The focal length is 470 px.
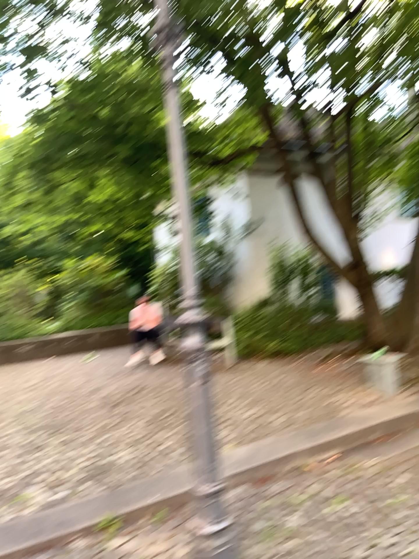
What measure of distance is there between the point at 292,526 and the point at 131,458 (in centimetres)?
142

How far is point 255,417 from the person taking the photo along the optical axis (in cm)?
450

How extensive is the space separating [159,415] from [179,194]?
10.1 feet

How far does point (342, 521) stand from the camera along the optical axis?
2.67m

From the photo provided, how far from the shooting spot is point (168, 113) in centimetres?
214

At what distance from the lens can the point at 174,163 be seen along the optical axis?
83.5 inches

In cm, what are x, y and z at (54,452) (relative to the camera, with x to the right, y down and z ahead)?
(-126, 146, 382)

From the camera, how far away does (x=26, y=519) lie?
8.83 feet

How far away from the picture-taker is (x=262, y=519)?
107 inches

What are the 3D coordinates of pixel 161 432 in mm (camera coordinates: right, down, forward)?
(-417, 1408, 4141)

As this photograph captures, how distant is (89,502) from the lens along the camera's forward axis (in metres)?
2.90

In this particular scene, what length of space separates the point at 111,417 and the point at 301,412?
6.20 ft

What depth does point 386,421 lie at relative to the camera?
4441mm

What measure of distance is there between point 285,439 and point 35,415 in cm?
272

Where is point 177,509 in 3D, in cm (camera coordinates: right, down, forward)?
(-20, 145, 288)

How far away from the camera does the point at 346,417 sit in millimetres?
4422
